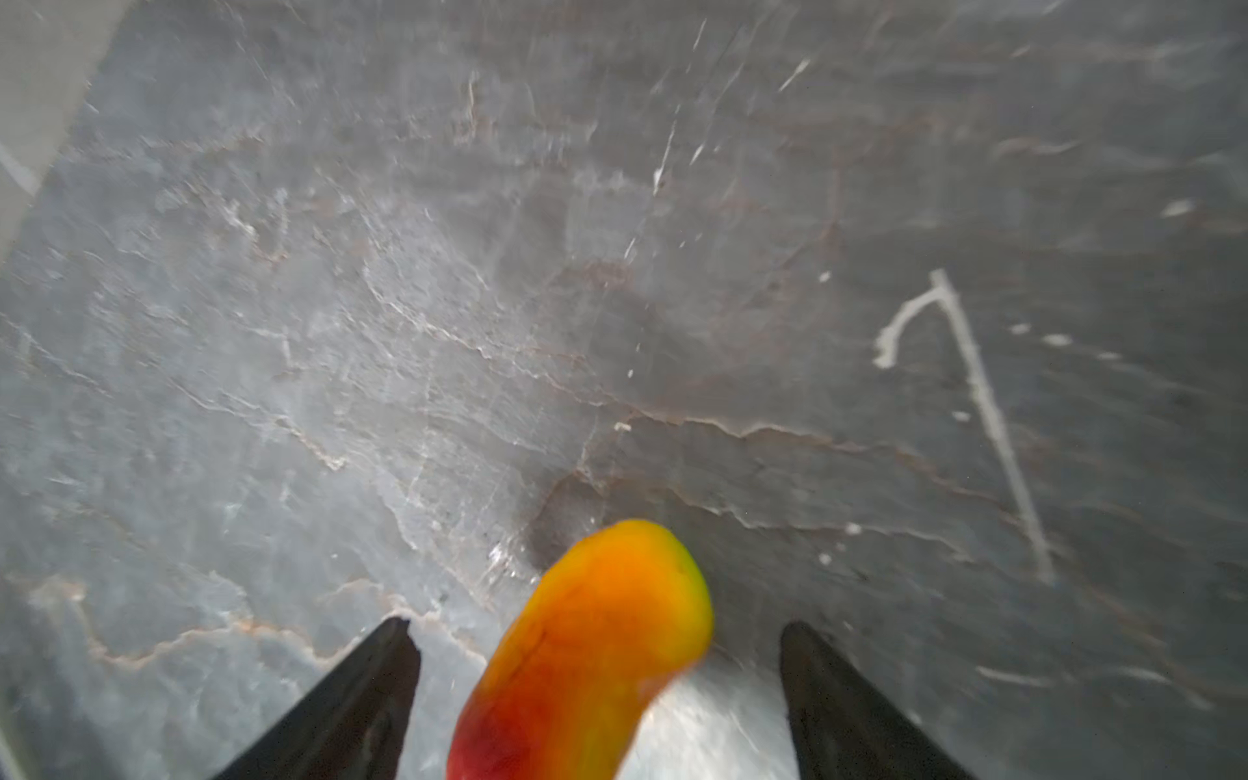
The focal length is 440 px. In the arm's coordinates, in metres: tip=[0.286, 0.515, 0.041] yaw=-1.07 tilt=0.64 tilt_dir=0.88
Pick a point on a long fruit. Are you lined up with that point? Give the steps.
Long fruit: pixel (582, 676)
Spot straight below the gripper: (613, 639)
Gap right in the picture ≈ -0.002 m
Gap up in the picture ≈ -0.001 m
Picture right, in the arm's axes = (cos(yaw), sin(yaw)) = (cos(-1.07), sin(-1.07)) = (0.480, -0.877)
Picture up, in the arm's axes = (-sin(yaw), cos(yaw)) = (0.877, 0.480)
Move = gap right * picture right + gap up * picture up = -0.002 * (0.480, -0.877) + (-0.001) * (0.877, 0.480) = (-0.002, 0.001) m
New position = tip + move = (0.286, 0.515) + (-0.002, 0.001) = (0.284, 0.516) m
Distance to move = sqrt((-0.002)^2 + 0.001^2) = 0.002 m
Lined up (within 0.02 m)? 0.002 < 0.02, so yes
